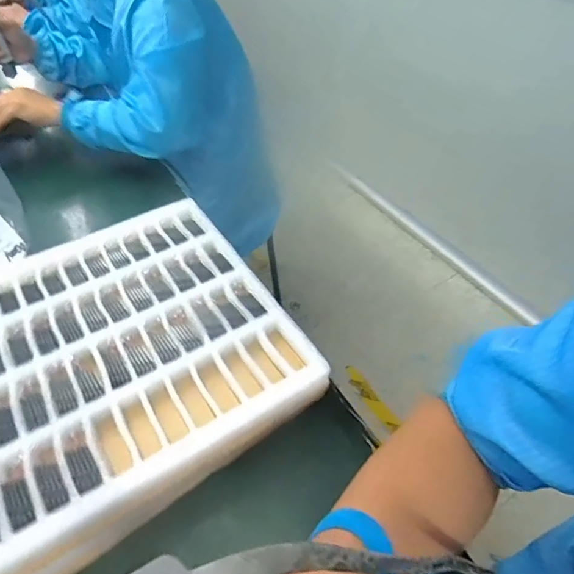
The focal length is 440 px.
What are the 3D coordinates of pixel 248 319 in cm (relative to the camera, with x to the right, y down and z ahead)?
(-4.0, 3.4, 47.2)

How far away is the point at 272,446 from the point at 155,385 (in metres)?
0.128

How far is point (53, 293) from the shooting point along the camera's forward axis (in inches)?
20.25

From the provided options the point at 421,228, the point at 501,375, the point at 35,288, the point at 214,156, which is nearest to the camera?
the point at 501,375

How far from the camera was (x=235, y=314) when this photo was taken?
47.9cm

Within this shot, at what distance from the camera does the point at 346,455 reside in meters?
0.437

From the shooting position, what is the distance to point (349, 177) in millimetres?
1800

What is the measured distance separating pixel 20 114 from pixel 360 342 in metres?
1.095

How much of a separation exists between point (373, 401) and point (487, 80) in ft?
4.215

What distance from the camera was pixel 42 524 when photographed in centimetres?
35.2

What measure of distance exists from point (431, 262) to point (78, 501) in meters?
1.421

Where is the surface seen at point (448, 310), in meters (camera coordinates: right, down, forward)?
(0.534, 0.078, 1.453)

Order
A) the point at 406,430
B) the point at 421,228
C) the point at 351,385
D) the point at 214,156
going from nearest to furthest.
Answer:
the point at 406,430, the point at 214,156, the point at 351,385, the point at 421,228

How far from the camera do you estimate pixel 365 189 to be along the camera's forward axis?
70.49 inches

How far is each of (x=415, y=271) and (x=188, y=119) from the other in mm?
1023

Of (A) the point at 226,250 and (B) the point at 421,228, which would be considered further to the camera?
(B) the point at 421,228

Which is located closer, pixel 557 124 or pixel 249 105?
pixel 249 105

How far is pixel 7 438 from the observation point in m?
0.399

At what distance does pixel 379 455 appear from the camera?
1.140ft

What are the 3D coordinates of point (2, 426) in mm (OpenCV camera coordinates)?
(-253, 124, 409)

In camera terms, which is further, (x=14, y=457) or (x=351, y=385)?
(x=351, y=385)

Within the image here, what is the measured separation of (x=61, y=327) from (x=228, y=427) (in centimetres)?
22.1

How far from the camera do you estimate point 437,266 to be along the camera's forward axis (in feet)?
5.132
